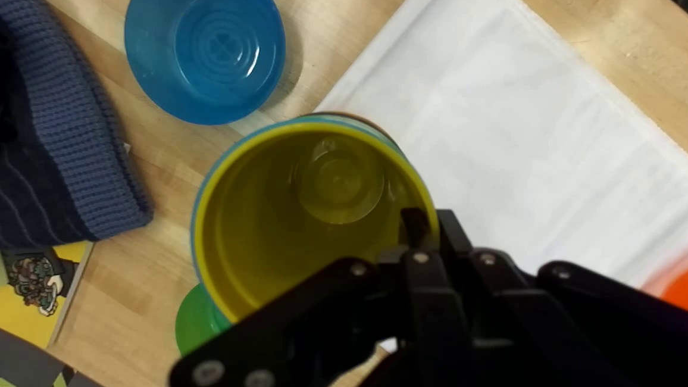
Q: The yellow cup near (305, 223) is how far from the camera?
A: 24.7 cm
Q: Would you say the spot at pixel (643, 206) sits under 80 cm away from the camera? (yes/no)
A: yes
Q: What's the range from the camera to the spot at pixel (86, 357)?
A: 46.2 cm
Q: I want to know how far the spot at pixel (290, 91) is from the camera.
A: 37.4 cm
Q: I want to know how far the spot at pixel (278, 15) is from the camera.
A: 32.8 cm
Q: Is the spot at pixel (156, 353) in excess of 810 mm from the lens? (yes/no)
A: no
